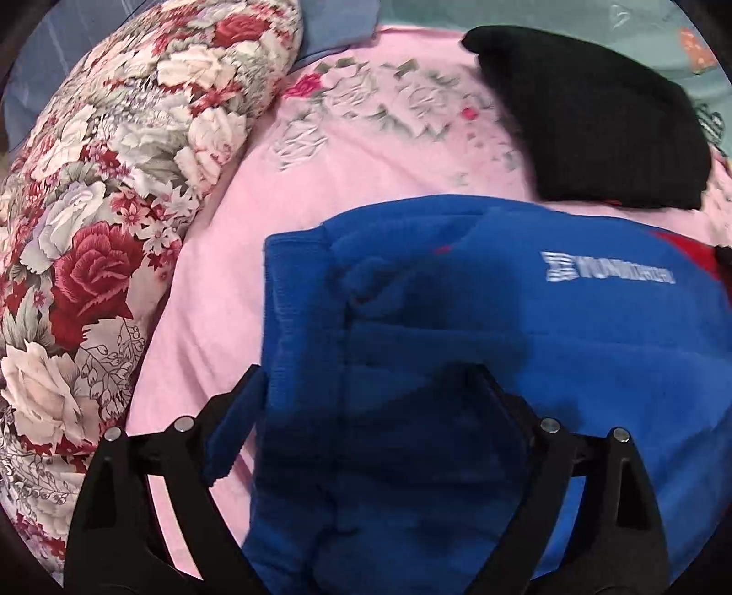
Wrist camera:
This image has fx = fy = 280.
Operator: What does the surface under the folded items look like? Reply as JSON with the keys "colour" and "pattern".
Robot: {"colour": "pink", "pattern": "floral"}
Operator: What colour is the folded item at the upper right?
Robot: Black
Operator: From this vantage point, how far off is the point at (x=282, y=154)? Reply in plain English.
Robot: The range from the camera to the point at (x=282, y=154) is 21.5cm.
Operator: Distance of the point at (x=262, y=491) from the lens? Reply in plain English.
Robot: From the viewpoint of this photo, the point at (x=262, y=491) is 8.3cm away.
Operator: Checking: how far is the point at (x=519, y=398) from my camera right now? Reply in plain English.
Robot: The depth of the point at (x=519, y=398) is 8.1cm.
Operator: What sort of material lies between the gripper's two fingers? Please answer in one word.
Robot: Fabric
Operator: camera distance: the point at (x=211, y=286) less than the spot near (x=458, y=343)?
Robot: Nope.
